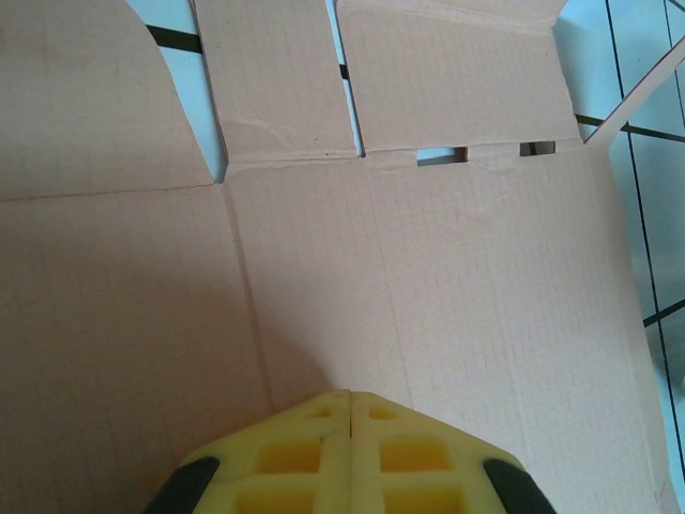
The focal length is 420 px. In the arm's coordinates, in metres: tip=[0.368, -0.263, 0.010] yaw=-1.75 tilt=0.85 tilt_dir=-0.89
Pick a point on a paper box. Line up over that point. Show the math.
Paper box: at (179, 305)
Going straight down, the gripper lands at: (336, 410)
Offset right in the image ≈ -0.036 m
Offset up in the image ≈ 0.023 m
Image right, in the arm's axes = (cos(yaw), sin(yaw)) = (cos(-1.75), sin(-1.75)) = (-0.178, -0.984)
Image up, in the arm's axes = (-sin(yaw), cos(yaw)) = (0.984, -0.178)
Move = offset right × image right + offset up × image up = -0.036 × (-0.178, -0.984) + 0.023 × (0.984, -0.178) = (0.029, 0.031) m
New position = tip + move = (0.368, -0.263) + (0.029, 0.031) = (0.397, -0.232) m
Distance to move = √(0.029² + 0.031²) = 0.042 m
Lined up to begin with (within 0.02 m)? 0.042 ≥ 0.02, so no
